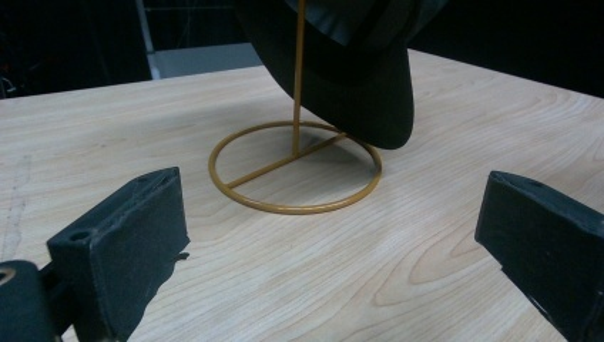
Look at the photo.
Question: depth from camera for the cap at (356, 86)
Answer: Somewhere near 224 mm.

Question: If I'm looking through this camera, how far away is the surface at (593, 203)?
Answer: It's about 247 mm away.

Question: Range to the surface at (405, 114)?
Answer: Roughly 219 mm.

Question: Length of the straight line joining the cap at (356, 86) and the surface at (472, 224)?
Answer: Around 131 mm.

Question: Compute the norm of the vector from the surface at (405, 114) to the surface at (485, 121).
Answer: About 227 mm, straight-line.

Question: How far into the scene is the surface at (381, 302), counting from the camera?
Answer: 167 mm from the camera.

